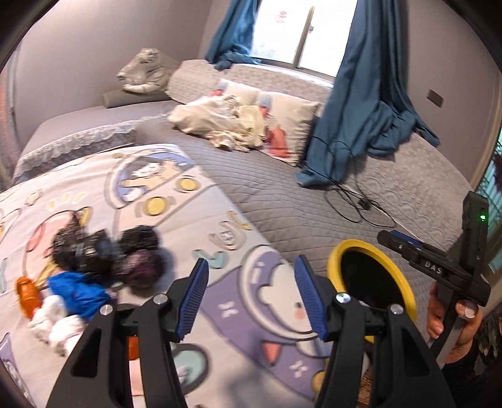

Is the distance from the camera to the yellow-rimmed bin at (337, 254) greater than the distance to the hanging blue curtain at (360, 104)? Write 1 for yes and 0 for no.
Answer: 0
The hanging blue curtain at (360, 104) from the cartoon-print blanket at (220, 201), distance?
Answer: 956mm
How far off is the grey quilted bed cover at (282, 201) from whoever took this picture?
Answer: 646mm
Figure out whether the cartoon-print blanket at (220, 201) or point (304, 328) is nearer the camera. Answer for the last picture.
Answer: point (304, 328)
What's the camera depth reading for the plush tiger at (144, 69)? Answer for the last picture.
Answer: 1293mm
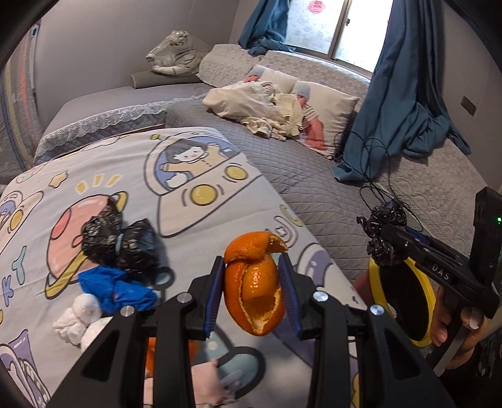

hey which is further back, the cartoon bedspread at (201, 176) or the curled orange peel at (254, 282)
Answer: the cartoon bedspread
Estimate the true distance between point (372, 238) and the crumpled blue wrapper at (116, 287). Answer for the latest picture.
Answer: 299mm
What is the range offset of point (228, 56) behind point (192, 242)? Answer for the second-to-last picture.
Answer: 958mm
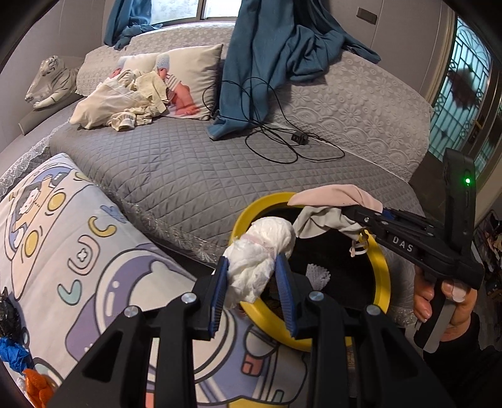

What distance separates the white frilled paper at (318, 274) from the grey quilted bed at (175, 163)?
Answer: 468mm
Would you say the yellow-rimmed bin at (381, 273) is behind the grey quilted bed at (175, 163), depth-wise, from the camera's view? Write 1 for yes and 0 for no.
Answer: 0
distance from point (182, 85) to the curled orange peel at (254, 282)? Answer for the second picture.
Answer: 1981mm
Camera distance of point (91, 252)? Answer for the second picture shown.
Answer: 177mm
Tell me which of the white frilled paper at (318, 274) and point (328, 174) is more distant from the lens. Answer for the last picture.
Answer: point (328, 174)
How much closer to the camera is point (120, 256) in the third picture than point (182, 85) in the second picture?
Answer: 1279mm
